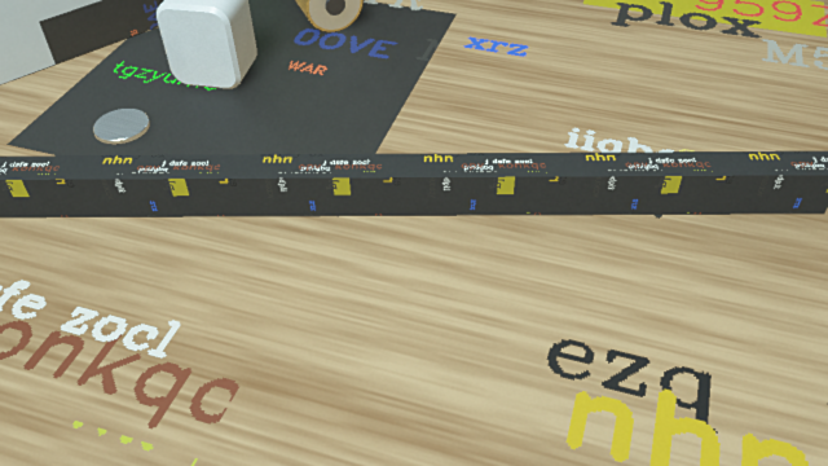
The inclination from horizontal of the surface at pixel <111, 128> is 0 deg.
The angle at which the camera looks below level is 44 deg.
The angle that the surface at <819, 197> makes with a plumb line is 0 deg.
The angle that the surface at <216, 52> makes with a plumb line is 0 deg.
